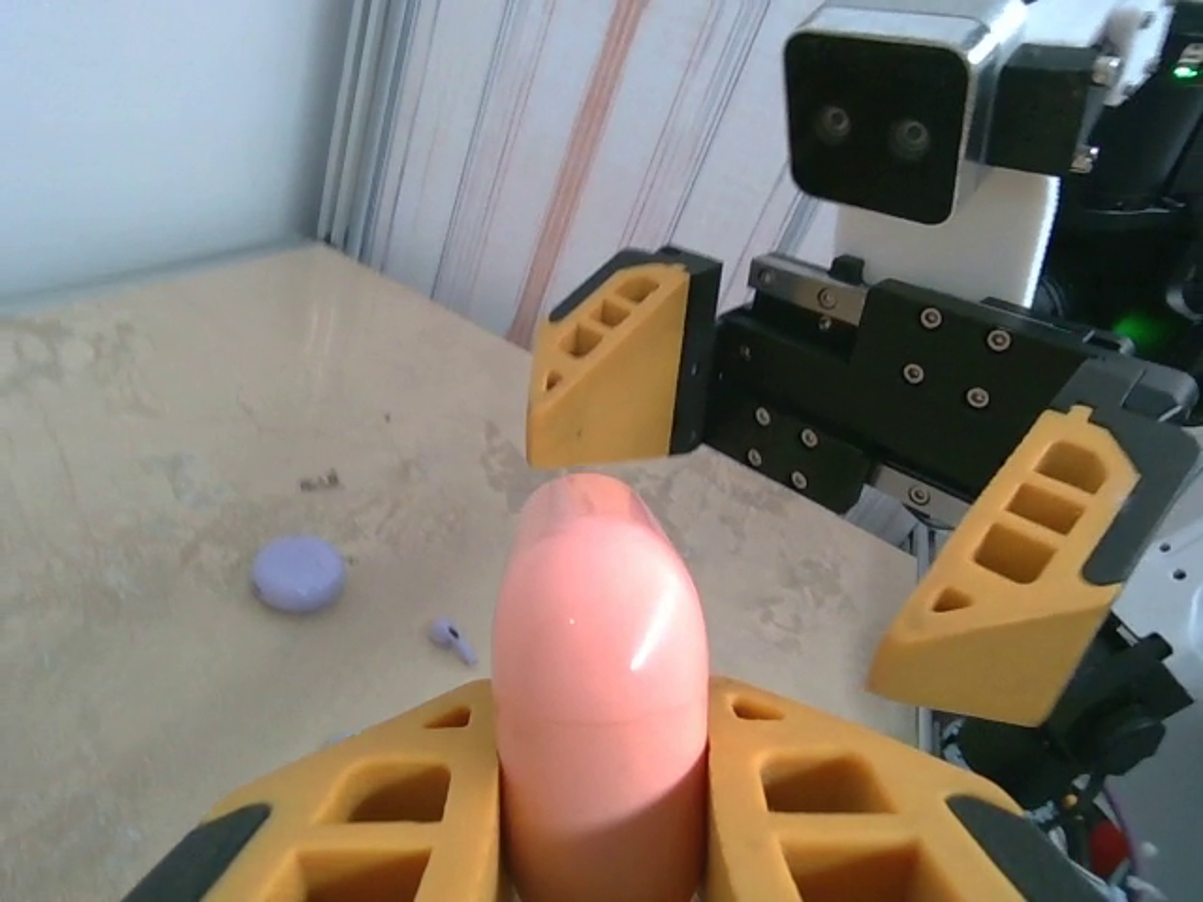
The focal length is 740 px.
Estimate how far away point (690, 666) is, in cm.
6.9
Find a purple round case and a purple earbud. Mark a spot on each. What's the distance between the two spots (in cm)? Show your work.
Purple round case: pixel (299, 574), depth: about 40.7 cm
Purple earbud: pixel (448, 637), depth: about 42.3 cm
Difference across the image: about 8.8 cm
Depth difference = 42.3 - 40.7 = 1.6 cm
Straight-line distance = sqrt(difference across the image^2 + depth difference^2) = sqrt(8.8^2 + 1.6^2) = 8.9 cm
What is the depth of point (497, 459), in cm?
59.6
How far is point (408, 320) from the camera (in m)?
0.74
